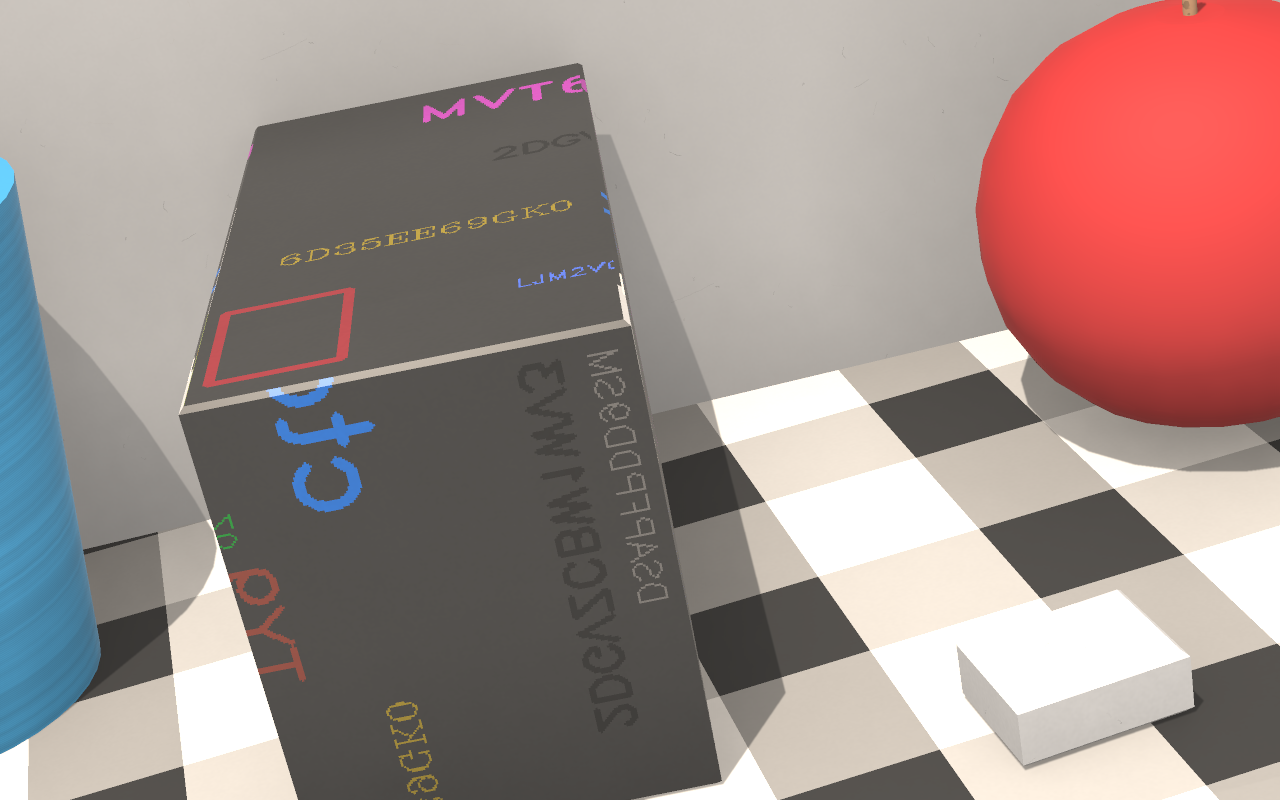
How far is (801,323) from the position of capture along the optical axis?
0.435 m

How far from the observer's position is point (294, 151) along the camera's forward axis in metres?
0.380

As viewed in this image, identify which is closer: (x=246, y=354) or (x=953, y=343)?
(x=246, y=354)

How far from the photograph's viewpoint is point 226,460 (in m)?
0.292

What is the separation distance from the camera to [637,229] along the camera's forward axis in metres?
0.421

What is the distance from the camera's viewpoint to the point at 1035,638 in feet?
1.057

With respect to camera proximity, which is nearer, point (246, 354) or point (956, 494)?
point (246, 354)

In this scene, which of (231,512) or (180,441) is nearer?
(231,512)

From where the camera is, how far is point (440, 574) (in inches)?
11.90

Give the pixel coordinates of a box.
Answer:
(445, 458)

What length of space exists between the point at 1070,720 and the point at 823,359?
0.143m

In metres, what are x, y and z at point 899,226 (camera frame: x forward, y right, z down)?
(0.430, 0.053, -0.035)

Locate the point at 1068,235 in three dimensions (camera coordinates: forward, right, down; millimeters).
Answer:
(360, 73, -28)

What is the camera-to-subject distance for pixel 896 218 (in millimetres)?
429

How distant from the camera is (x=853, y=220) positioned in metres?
0.428

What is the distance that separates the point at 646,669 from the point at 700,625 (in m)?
0.052

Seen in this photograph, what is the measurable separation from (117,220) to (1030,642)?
0.192 metres

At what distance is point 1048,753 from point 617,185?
0.155m
